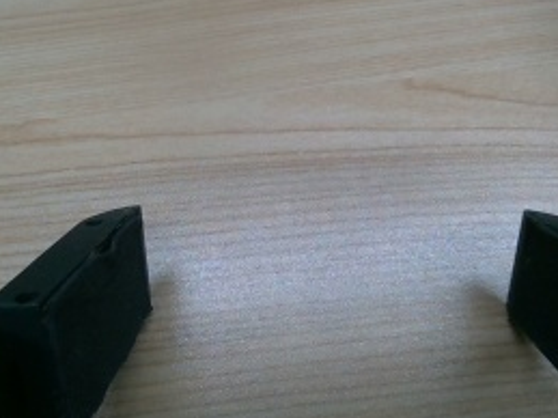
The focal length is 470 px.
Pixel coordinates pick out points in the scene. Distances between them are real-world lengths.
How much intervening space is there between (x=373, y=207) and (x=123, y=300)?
60 mm

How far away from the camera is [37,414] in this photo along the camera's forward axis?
0.207ft

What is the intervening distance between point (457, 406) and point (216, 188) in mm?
70

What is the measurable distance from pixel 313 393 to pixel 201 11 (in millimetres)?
114

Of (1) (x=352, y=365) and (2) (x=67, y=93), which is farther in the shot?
(2) (x=67, y=93)

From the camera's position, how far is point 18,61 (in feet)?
0.444

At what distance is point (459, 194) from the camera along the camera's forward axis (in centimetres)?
11.3

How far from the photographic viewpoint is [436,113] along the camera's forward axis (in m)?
0.124

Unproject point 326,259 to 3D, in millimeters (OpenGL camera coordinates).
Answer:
(11, -11, -105)

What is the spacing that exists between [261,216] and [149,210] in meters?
0.027

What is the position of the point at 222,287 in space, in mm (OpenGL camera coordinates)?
(-12, -17, -102)

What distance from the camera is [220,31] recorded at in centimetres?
14.0

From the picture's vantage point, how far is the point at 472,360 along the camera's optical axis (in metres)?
0.094

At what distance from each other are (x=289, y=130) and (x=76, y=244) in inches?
2.58

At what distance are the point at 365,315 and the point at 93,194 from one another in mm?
70

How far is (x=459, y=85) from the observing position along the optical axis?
129 mm

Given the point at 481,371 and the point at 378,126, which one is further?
the point at 378,126

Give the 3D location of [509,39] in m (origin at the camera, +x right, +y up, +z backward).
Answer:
(0.068, 0.050, -0.137)

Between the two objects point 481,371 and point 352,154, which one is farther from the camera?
point 352,154

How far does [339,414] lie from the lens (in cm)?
9.0

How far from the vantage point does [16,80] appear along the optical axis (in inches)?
5.18
